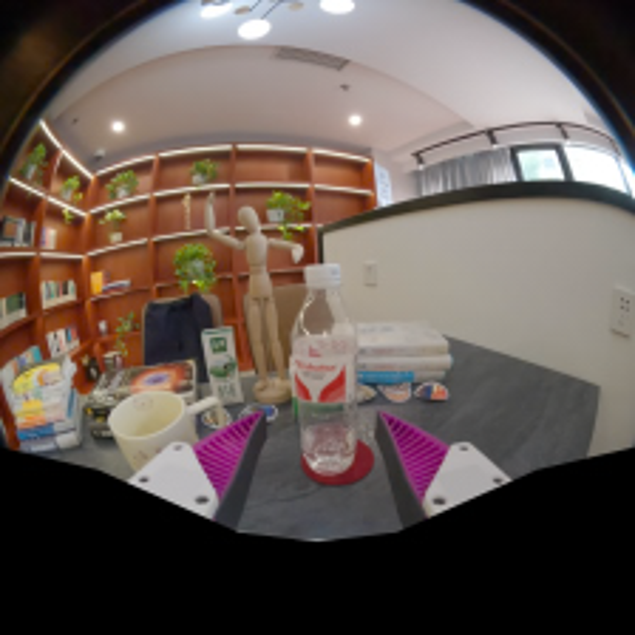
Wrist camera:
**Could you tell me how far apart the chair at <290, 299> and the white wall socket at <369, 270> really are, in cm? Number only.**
35.5

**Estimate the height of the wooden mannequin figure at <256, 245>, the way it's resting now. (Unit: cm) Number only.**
30.5

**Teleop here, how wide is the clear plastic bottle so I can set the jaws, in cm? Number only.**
5.6

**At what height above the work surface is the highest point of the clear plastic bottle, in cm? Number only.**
21.8

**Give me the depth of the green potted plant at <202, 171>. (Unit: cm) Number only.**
183.4

